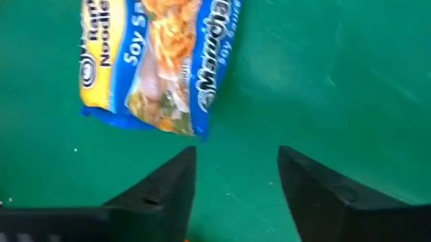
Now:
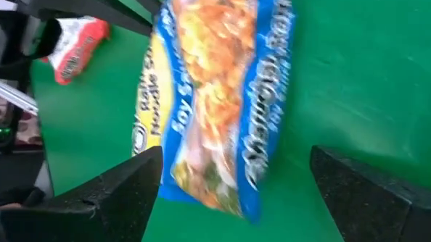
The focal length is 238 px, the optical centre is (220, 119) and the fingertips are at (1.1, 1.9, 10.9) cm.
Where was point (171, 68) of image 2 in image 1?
out of view
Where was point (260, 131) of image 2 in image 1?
[212, 63]
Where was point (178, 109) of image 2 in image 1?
[130, 42]
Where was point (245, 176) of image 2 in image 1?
[197, 102]
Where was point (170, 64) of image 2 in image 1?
out of view
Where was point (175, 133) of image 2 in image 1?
[127, 65]
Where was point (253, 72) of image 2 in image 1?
[207, 9]
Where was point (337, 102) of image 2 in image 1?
[278, 37]
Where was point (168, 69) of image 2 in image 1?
out of view
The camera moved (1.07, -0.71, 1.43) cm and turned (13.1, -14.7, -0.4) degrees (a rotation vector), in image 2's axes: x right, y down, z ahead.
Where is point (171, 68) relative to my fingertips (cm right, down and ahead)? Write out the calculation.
Same point in image 1: out of view, so can't triangulate
Depth by eye ~ 14.2 cm
Right of the camera = (x - centre x) * depth / focal length = (171 - 220) * 14.2 / 238 = -2.9 cm
Down from the camera = (y - centre y) * depth / focal length = (68 - 119) * 14.2 / 238 = -3.0 cm
Offset = (right, down, depth) - fingertips = (-2.9, -3.0, 14.2) - (1.1, 1.9, 10.9) = (-4.0, -4.9, 3.3) cm
Between the fingers? no
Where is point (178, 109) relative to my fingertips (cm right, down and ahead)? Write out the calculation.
Same point in image 1: (130, 42)
Lens distortion: small
Corrected for the turn = (130, 42) rotated by (-13.1, 14.7, 0.4) degrees = (198, 101)
Disparity in x = 198 - 178 = 20 px
Pixels from centre = 198 - 220 = -22 px
Depth = (focal length * move right - pixels from centre * move ahead) / disparity = (238 * 1.07 - (-22) * 1.43) / 20 = (254.66 - (-31.46)) / 20 = 286.12 / 20 = 14.3 cm
Right of the camera = (x - centre x) * depth / focal length = (178 - 220) * 14.3 / 238 = -2.5 cm
Down from the camera = (y - centre y) * depth / focal length = (109 - 119) * 14.3 / 238 = -0.6 cm
Offset = (right, down, depth) - fingertips = (-2.5, -0.6, 14.3) - (1.1, 1.9, 10.9) = (-3.6, -2.5, 3.4) cm
Between the fingers? no
